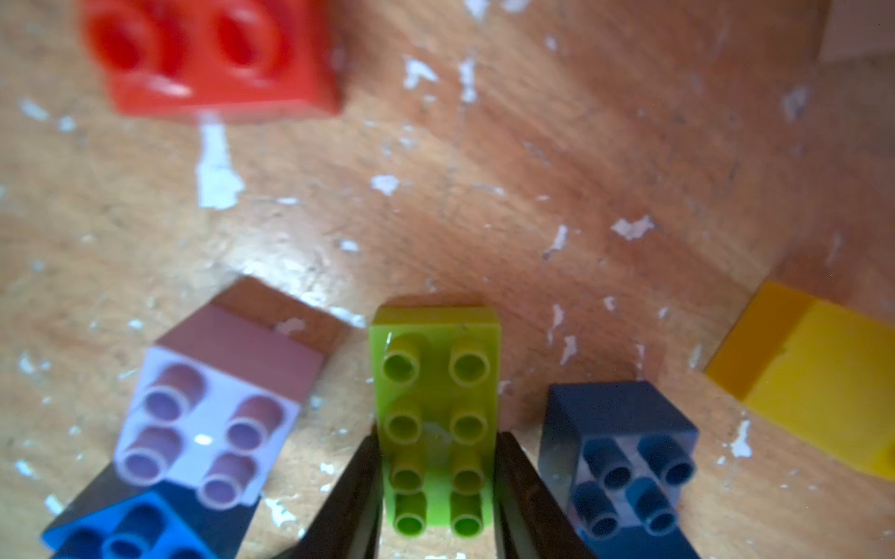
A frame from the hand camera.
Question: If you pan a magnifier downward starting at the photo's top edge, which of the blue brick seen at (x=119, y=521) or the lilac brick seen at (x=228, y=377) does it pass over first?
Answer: the lilac brick

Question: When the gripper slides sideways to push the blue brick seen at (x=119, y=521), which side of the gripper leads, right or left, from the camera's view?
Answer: left

